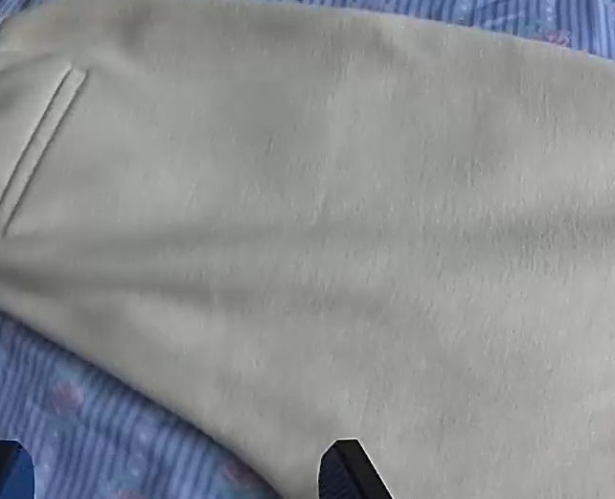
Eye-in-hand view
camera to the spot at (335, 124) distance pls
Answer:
29.3 centimetres.
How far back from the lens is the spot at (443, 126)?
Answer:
28.9 centimetres.
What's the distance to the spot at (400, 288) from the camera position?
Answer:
26.9 centimetres.
